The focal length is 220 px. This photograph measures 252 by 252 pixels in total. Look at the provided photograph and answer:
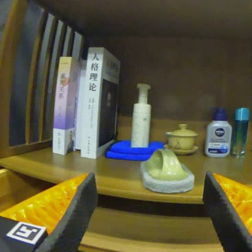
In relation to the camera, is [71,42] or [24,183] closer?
[24,183]

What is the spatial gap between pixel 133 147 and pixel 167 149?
19.6 cm

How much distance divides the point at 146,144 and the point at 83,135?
15.9cm

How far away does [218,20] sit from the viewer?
0.439m

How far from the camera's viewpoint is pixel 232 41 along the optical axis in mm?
574

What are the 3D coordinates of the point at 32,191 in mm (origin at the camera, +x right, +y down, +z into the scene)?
(-190, 158, 414)

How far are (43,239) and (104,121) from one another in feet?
1.452

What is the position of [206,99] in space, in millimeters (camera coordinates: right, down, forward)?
(231, -84, 610)

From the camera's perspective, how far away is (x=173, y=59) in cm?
62.4

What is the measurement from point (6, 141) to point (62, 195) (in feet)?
1.068

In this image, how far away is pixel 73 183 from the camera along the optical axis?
0.474ft

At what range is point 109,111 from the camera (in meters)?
0.560

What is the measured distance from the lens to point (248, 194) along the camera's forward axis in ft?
0.371

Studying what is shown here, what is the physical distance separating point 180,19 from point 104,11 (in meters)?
0.187

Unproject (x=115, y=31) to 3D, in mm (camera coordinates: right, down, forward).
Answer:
(-37, -315, 611)

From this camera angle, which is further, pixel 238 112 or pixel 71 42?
pixel 71 42

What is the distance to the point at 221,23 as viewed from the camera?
0.454 meters

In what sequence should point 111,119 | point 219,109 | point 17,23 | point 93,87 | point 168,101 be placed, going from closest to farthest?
point 17,23 < point 93,87 < point 219,109 < point 111,119 < point 168,101

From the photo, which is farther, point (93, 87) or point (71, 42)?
point (71, 42)

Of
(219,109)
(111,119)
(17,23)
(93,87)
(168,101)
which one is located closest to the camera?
(17,23)

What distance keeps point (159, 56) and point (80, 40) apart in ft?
0.853

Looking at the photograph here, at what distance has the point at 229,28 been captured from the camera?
48.2 cm

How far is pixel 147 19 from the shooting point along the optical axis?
49.1 cm
